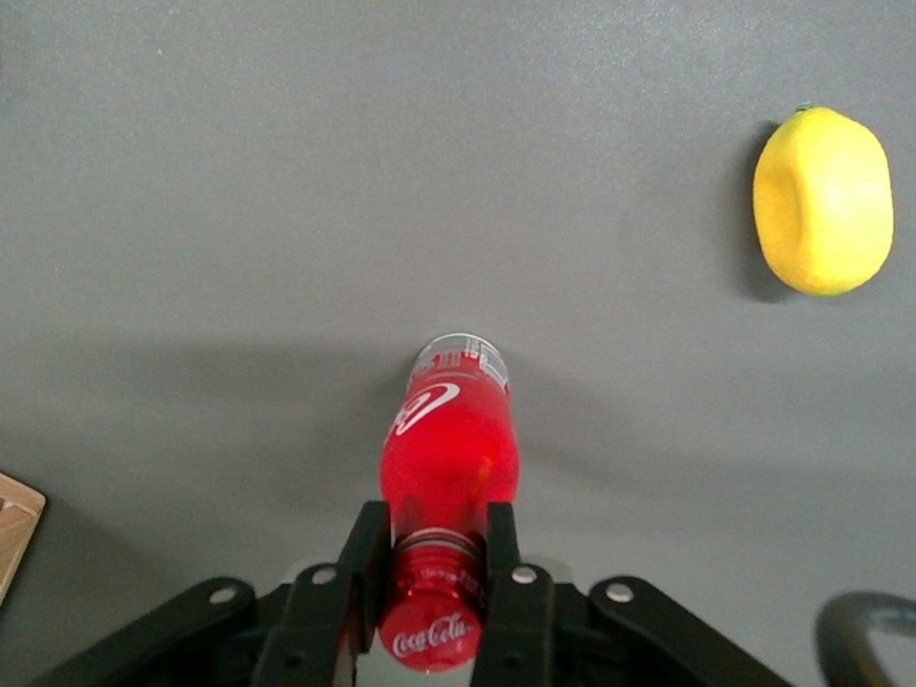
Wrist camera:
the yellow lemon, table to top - 50 millimeters
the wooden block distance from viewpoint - 319 millimeters
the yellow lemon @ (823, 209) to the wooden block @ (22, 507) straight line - 447 millimeters
